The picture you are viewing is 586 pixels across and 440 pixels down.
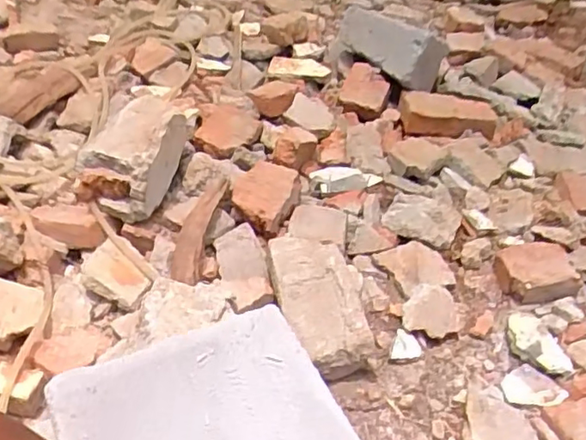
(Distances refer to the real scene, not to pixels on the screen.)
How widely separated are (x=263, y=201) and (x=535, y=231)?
0.388 m

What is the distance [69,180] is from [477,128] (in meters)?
0.660

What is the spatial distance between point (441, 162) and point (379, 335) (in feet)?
1.113

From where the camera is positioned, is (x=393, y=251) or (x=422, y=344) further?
(x=393, y=251)

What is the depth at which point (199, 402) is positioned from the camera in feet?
1.501

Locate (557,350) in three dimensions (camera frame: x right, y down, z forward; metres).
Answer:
(0.316, 0.156, 0.737)

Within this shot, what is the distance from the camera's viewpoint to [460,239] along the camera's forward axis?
86.8cm

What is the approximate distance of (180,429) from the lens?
43.9 centimetres

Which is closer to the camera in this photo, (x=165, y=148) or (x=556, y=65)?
(x=165, y=148)

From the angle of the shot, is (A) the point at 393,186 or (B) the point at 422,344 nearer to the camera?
(B) the point at 422,344

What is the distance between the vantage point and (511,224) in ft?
2.904

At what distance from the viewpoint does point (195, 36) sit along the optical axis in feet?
3.809

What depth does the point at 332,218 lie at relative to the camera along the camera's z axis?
0.901m

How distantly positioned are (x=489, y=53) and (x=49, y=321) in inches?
34.85

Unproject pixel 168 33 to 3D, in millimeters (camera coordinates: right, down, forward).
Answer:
(-239, -357, 1183)

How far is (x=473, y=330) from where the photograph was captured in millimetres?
777

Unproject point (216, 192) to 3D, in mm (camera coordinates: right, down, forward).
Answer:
(-106, -38, 859)

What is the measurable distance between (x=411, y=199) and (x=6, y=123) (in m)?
0.637

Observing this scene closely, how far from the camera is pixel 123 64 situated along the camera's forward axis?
1140 millimetres

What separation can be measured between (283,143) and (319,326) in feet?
1.210

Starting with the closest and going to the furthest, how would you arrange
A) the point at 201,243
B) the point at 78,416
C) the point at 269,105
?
the point at 78,416
the point at 201,243
the point at 269,105

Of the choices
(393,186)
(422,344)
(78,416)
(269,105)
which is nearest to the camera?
(78,416)

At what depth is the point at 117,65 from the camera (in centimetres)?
114.4
